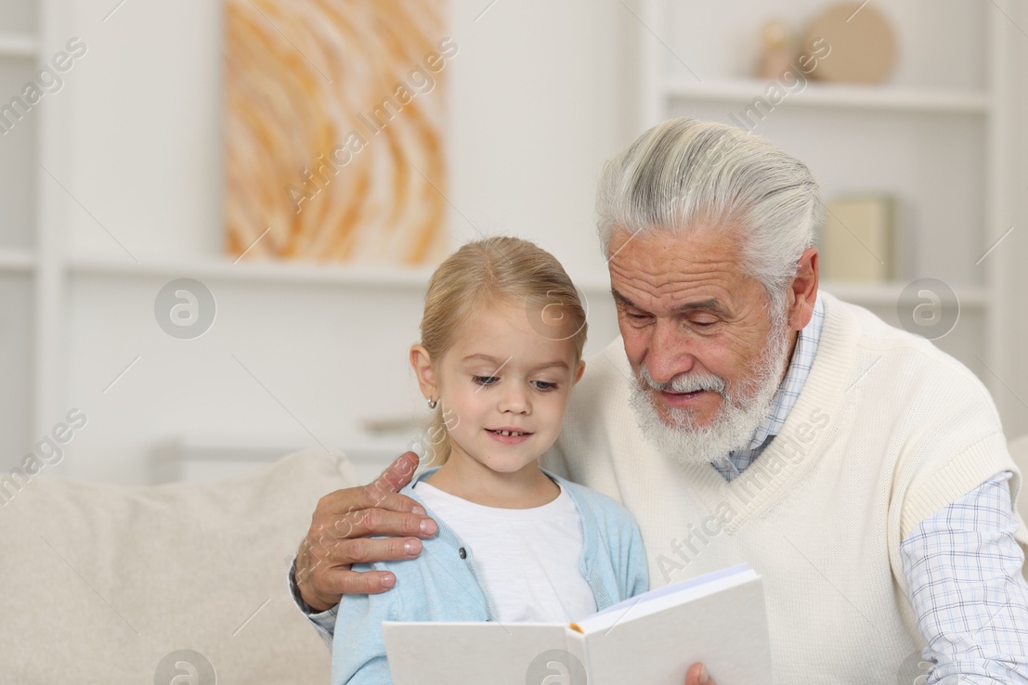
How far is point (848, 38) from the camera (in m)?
5.554
